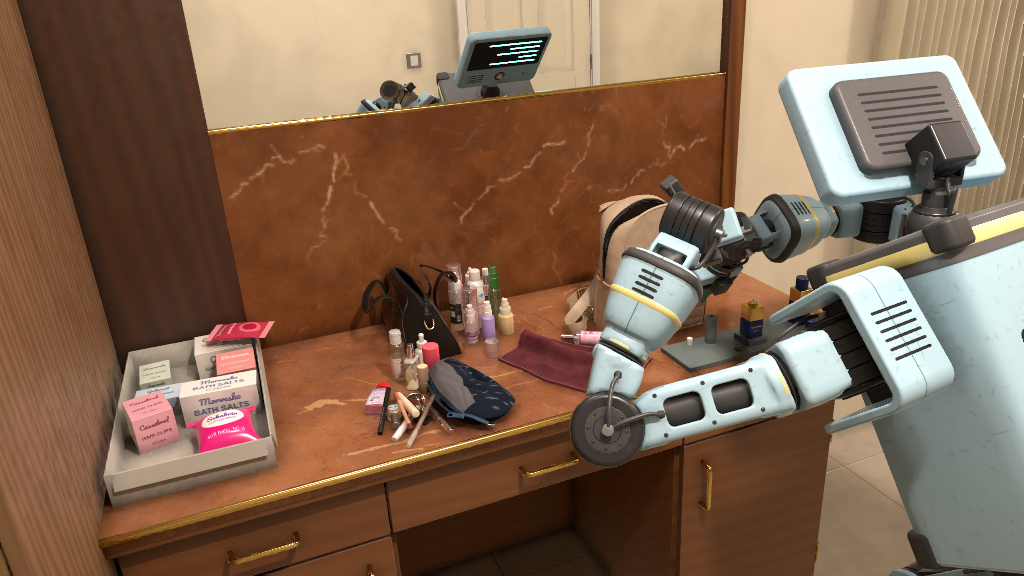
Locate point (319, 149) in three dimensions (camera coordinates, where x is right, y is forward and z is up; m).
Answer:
(-0.422, 1.657, 0.304)

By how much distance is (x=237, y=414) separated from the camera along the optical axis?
4.512 ft

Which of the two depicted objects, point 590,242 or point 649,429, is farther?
point 590,242

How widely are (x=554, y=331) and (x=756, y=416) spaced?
0.82 m

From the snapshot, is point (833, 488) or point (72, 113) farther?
point (833, 488)

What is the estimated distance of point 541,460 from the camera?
147.6 centimetres

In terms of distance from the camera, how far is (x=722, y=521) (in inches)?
68.47

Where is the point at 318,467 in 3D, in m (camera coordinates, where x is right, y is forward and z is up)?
(-0.335, 1.308, -0.311)

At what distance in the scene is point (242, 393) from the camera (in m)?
1.45

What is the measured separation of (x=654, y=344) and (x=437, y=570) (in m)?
1.42

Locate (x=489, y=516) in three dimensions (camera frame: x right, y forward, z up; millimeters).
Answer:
(-64, 2161, -653)

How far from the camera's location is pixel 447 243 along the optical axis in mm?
1847

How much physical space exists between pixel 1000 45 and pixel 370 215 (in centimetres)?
191.5

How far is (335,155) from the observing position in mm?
1675

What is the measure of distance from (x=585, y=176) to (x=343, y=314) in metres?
0.70

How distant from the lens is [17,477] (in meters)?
0.86

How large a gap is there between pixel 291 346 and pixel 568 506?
993 mm

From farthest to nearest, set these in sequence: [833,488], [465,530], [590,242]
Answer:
[833,488] > [465,530] > [590,242]

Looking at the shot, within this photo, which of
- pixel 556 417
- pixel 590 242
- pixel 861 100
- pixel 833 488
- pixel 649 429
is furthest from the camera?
pixel 833 488

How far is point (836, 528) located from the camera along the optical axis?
2221 millimetres

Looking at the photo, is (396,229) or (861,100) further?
(396,229)

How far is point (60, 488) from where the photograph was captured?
1.02 meters

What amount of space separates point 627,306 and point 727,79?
1216mm
